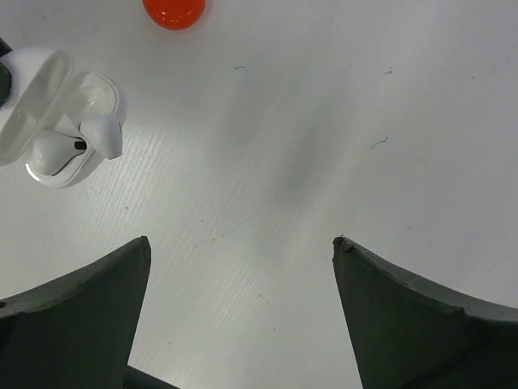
Q1. How far must the jaws travel forward to reach the level of the red disc?
a) 19.5 cm
b) 11.4 cm
A1. a) 19.5 cm

Q2. What's the approach distance from the fingertips to the smooth white stemmed plastic earbud seen at [54, 149]?
A2. 1.2 cm.

Q3. how far left or right do the fingers have to go to be in line with the smooth white stemmed plastic earbud seen at [54, 149]
a) left by 6.9 cm
b) right by 6.9 cm
A3. a) left by 6.9 cm

